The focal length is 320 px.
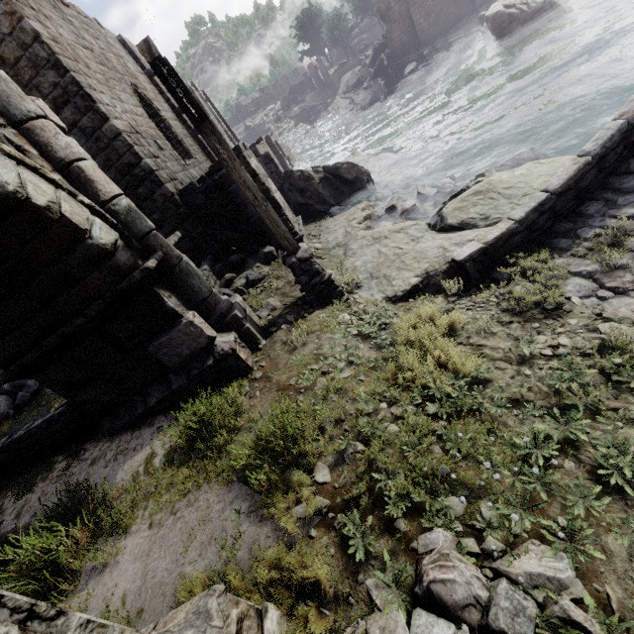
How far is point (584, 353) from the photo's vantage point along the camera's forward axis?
3.87 m

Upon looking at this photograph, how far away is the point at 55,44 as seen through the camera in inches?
291

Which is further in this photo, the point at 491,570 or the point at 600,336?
the point at 600,336

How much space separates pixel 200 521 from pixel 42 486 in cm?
347

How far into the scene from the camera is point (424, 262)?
6.54 meters

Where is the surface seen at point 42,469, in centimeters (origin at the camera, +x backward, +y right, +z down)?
(-541, -469, 260)

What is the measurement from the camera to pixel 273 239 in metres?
9.82

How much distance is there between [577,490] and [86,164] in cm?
696

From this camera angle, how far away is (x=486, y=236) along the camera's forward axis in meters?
5.81

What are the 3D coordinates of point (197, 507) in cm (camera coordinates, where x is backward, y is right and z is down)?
(-381, -144, 229)

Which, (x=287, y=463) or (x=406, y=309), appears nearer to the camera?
(x=287, y=463)

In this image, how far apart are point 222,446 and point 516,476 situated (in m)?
3.46

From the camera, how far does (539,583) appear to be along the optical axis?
2.29 m

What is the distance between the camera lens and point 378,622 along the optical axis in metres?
2.41

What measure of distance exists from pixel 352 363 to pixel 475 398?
1820mm

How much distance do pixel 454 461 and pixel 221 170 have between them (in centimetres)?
899

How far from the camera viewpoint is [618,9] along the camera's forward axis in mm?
16156

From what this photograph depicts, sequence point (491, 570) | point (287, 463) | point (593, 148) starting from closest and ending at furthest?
1. point (491, 570)
2. point (287, 463)
3. point (593, 148)

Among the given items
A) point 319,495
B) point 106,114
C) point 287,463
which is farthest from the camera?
point 106,114

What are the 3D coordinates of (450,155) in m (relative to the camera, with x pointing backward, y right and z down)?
(-14.25, 5.99, -7.28)

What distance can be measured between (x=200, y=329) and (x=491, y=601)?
467cm

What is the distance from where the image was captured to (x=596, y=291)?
14.9ft
